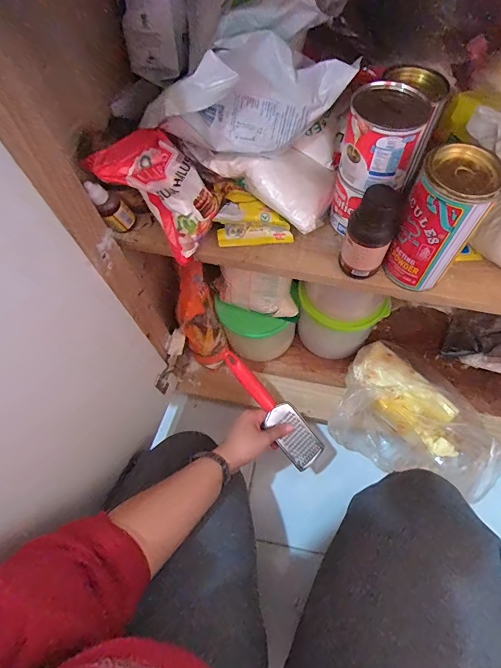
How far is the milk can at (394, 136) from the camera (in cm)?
37.0
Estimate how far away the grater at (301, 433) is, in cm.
58.9
